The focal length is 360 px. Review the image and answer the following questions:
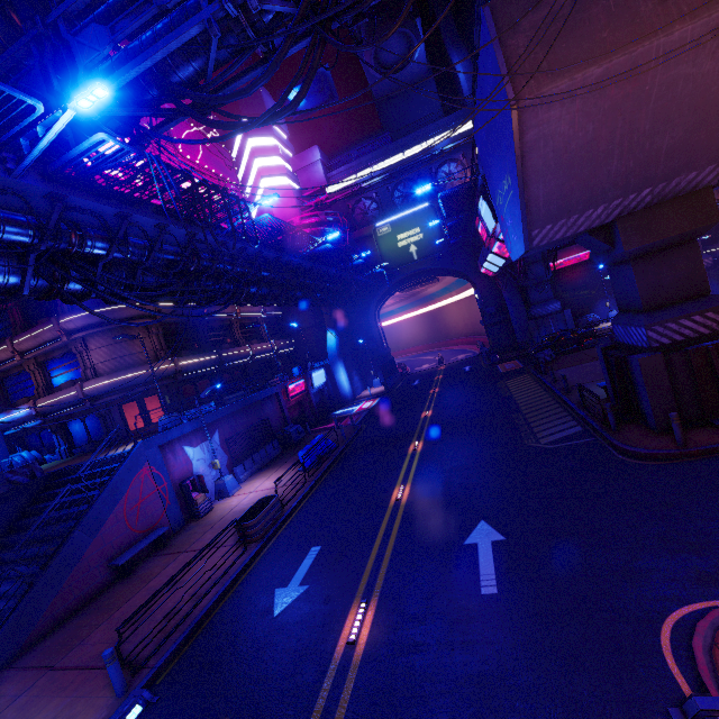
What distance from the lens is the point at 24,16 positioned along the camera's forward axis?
971 centimetres

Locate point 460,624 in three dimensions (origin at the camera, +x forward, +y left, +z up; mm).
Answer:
(7543, -2110, -5551)

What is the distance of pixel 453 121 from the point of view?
138ft

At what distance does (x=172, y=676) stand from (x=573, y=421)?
16502mm

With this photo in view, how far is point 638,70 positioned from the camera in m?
9.10

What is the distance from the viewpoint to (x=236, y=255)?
18.6 m

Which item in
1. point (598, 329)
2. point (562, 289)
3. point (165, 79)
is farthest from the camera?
point (562, 289)

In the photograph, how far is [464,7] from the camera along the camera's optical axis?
165ft

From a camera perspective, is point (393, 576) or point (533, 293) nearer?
point (393, 576)

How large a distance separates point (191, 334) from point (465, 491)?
87.4ft

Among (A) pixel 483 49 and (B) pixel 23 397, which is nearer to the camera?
(A) pixel 483 49

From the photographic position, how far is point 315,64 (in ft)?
27.6

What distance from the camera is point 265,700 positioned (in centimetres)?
720

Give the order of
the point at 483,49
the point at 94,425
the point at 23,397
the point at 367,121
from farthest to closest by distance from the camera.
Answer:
the point at 367,121 → the point at 23,397 → the point at 94,425 → the point at 483,49

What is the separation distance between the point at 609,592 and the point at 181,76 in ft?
51.5

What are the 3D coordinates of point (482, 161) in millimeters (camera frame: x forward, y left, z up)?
(16141, -5523, 8903)

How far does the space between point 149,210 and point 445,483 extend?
14447 millimetres

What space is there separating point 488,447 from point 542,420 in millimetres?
3369

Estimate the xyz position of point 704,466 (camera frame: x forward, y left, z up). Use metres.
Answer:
(10.10, -9.71, -3.01)

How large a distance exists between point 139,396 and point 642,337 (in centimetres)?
2925

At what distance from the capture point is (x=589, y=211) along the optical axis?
473 inches

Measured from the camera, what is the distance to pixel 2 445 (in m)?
27.0

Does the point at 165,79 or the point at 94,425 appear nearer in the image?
the point at 165,79
